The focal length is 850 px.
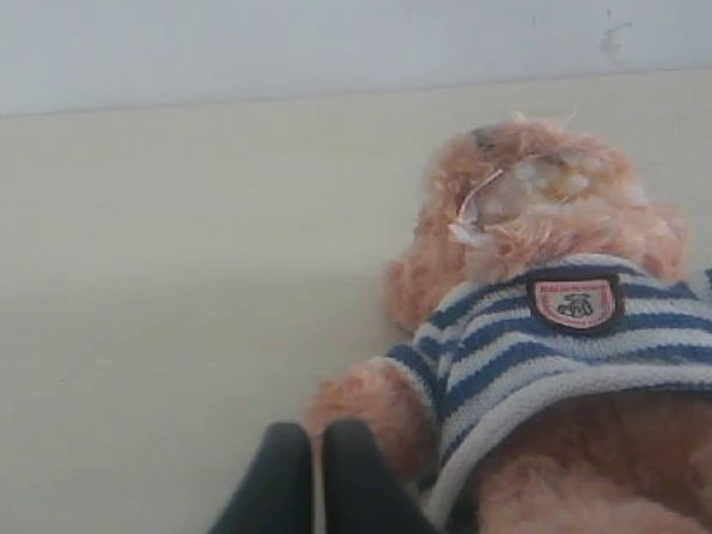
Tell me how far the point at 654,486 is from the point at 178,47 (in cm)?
50.0

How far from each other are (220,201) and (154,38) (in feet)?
0.56

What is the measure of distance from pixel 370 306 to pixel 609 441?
0.631 feet

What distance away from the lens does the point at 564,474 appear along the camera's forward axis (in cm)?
25.6

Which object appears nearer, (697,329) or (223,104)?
(697,329)

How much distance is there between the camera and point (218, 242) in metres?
0.50

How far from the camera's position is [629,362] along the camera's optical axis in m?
0.28

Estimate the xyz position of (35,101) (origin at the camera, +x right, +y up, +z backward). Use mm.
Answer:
(-256, 132, -668)

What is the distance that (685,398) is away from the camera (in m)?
0.27

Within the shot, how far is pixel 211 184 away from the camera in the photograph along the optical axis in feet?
1.85

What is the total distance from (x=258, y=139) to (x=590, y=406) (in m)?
0.40

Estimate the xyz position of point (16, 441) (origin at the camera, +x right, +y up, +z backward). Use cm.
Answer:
(-15.2, -7.8, -37.7)

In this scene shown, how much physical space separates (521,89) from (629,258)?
1.094 ft

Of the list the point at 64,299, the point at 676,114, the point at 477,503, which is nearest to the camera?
the point at 477,503

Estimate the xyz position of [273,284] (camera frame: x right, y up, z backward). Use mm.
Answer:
(-45, -10, -465)

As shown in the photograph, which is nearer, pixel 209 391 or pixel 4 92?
pixel 209 391

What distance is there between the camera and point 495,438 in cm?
26.9

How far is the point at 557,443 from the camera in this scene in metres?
0.27

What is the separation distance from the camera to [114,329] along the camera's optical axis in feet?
1.44

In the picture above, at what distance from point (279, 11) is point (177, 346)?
30.2cm

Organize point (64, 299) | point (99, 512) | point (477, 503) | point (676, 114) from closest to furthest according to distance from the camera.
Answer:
point (477, 503) → point (99, 512) → point (64, 299) → point (676, 114)

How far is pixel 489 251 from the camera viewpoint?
32.7cm

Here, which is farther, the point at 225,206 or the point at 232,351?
the point at 225,206
